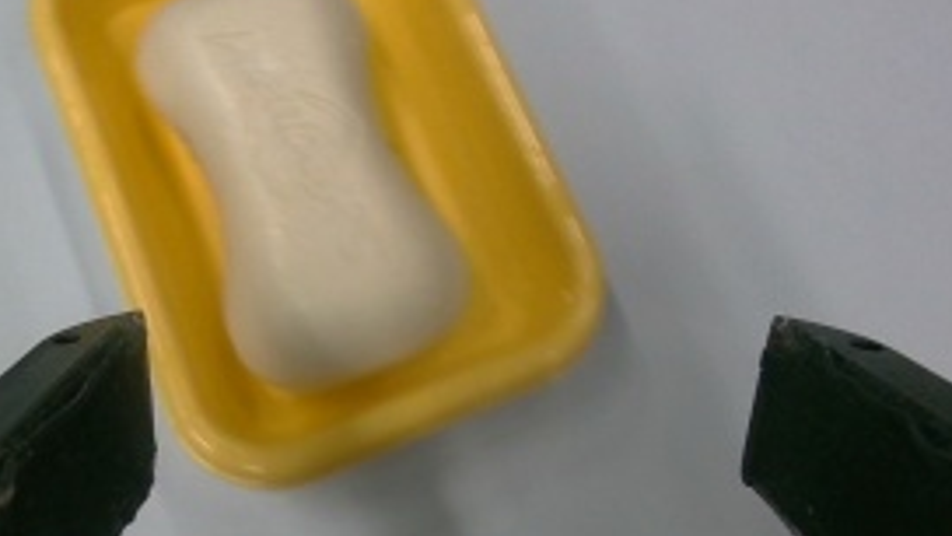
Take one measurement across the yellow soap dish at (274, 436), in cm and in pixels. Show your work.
True size ≈ 9.1 cm
Edge pixels: (105, 240), (508, 79)
Apparent size = √((508 - 105)² + (240 - 79)²) = 434 px
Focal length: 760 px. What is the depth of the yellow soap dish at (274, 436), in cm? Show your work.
Depth = focal length · true size / apparent size = 760 · 9.1 / 434 = 15.9 cm
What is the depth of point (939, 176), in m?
0.204
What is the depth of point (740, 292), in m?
0.195
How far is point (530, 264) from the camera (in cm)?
16.8
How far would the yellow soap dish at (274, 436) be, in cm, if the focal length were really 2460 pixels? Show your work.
Depth = focal length · true size / apparent size = 2460 · 9.1 / 434 = 51.6 cm
